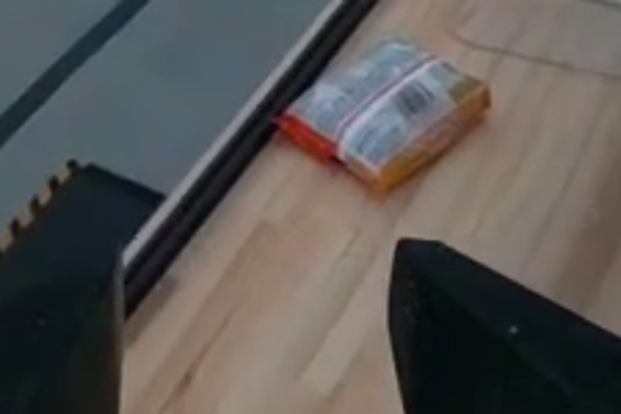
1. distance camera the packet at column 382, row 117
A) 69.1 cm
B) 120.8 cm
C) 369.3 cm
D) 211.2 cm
A)
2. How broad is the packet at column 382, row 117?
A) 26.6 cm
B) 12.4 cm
B)
